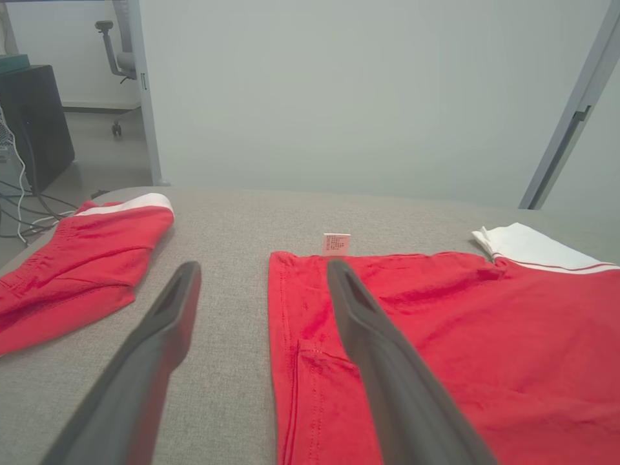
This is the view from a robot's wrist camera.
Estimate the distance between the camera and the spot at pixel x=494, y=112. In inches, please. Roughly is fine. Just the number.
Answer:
31
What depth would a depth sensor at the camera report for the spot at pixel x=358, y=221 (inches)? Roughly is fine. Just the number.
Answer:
18
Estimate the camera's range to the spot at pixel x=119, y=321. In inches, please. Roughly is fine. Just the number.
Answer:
10
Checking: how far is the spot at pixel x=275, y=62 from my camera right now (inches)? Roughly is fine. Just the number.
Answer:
28
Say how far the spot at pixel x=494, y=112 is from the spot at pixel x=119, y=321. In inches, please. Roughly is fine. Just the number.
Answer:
34
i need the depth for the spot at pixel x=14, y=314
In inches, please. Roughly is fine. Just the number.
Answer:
9
